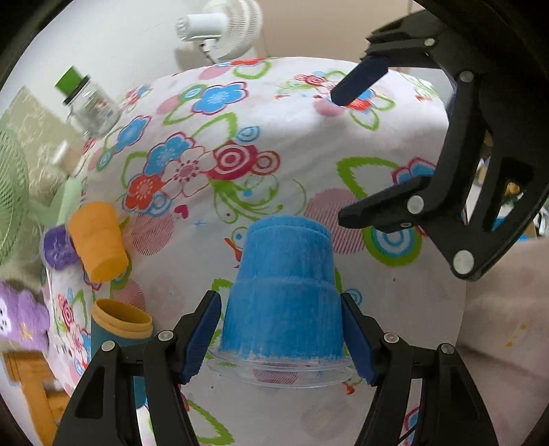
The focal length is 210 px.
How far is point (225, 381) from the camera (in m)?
0.152
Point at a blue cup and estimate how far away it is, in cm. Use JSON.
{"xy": [285, 292], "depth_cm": 8.7}
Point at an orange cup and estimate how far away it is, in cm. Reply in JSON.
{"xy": [98, 245], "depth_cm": 15.7}
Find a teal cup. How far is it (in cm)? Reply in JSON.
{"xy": [120, 329], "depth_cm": 12.8}
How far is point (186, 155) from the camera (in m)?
0.222
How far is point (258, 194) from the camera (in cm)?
19.1
